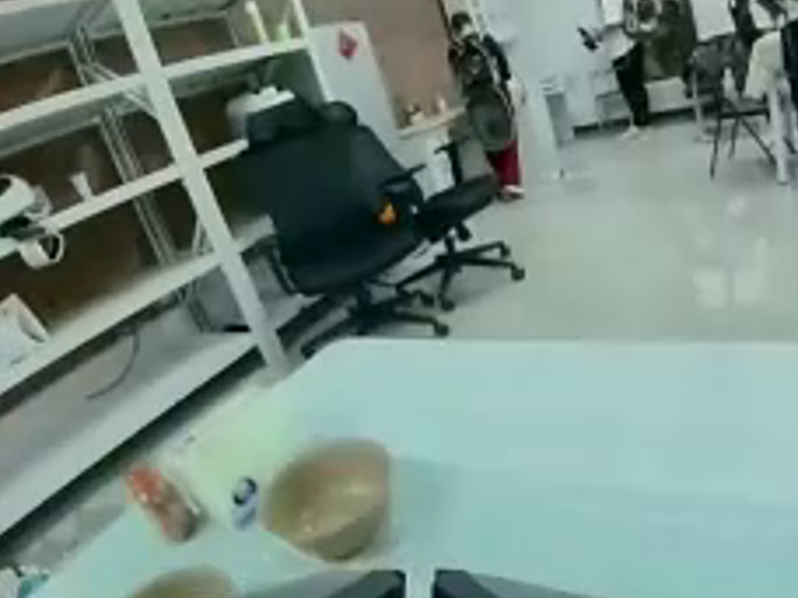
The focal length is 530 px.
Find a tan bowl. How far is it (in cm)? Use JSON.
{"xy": [323, 501], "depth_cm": 45.5}
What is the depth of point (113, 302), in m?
2.04
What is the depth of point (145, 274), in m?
2.58
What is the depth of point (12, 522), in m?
1.57
